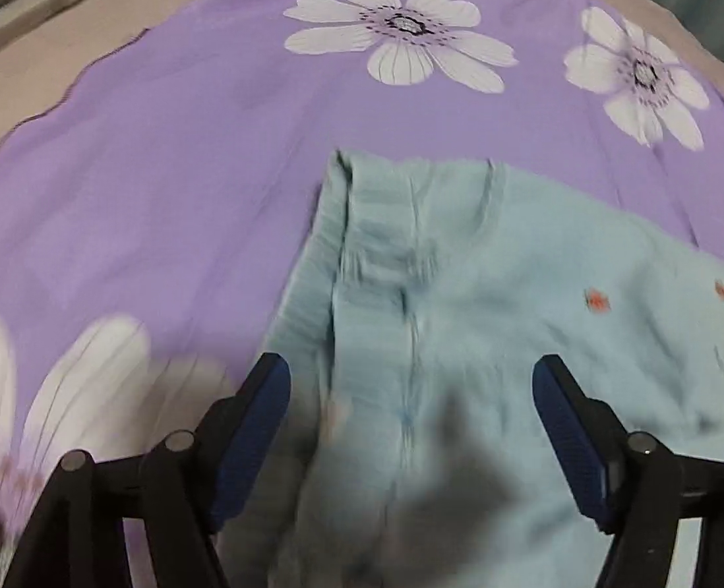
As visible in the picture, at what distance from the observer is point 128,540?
107 millimetres

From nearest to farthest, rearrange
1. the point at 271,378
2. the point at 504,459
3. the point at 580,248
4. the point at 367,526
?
the point at 271,378
the point at 367,526
the point at 504,459
the point at 580,248

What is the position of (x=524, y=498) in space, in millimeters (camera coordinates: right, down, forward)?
(64, 87, 143)

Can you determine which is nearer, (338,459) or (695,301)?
(338,459)

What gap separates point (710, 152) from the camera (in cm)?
33.9

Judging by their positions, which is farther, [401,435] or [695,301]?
[695,301]

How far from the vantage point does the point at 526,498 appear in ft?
0.469

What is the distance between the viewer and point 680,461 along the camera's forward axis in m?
0.058

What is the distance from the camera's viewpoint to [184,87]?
0.745 feet

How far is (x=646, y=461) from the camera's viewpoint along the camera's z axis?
2.39 inches

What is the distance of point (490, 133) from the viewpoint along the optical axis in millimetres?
273

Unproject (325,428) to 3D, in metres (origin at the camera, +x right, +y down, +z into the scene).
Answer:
(-0.014, 0.047, 0.137)

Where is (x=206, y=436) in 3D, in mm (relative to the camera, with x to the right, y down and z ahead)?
(-34, 31, 79)

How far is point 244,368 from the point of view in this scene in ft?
0.502

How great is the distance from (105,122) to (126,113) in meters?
0.015

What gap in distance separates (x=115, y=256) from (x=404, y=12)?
37.8 centimetres

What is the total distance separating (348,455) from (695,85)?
618mm

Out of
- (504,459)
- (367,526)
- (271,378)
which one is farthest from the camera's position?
(504,459)

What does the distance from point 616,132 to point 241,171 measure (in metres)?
0.366

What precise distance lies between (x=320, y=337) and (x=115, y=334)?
0.088m

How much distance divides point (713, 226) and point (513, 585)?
0.389 m

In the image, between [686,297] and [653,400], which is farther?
[686,297]

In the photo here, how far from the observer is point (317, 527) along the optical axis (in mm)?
120
